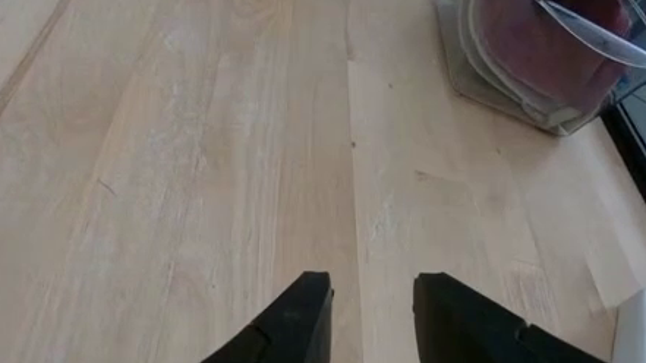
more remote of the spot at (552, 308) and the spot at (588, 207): The spot at (588, 207).
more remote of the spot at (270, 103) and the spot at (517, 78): The spot at (517, 78).
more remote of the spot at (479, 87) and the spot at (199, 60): The spot at (479, 87).
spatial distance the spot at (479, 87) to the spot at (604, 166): 144 mm.
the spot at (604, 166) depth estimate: 448 mm.
